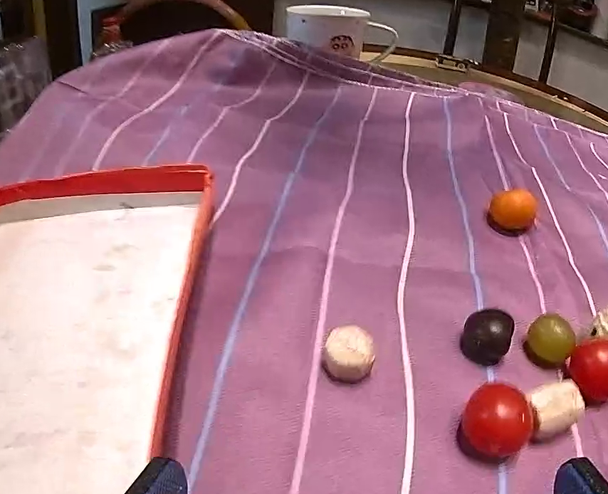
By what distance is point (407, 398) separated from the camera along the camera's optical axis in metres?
0.187

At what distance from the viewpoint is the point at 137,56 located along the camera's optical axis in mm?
432

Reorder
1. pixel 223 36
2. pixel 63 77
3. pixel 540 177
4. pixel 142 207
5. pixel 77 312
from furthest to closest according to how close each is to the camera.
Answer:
pixel 223 36 > pixel 63 77 > pixel 540 177 > pixel 142 207 > pixel 77 312

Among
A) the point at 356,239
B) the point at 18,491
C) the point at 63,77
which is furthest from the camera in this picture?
the point at 63,77

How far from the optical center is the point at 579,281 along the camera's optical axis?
0.254 m

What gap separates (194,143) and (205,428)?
25.2 cm

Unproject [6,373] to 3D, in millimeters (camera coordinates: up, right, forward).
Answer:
(-57, -167, 193)

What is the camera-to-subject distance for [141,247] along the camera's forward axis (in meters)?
0.272

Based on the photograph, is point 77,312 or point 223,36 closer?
point 77,312

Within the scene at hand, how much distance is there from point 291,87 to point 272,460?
1.413 feet

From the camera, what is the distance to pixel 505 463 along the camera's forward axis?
0.158m

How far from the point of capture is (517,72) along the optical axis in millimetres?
1403

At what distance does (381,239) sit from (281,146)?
14.3cm

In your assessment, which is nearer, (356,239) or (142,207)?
(356,239)

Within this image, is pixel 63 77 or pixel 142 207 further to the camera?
pixel 63 77

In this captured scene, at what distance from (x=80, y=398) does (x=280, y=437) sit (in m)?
0.101

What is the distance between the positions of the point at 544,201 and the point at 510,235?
0.075m

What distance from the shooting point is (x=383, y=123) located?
0.435 m

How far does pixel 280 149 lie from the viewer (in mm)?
369

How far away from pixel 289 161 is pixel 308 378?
0.668ft

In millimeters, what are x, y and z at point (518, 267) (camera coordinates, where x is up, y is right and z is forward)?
(-10, 139, 261)

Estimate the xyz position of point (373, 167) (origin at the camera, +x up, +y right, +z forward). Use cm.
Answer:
(6.6, 5.5, 35.5)

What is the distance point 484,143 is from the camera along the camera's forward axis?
1.293ft
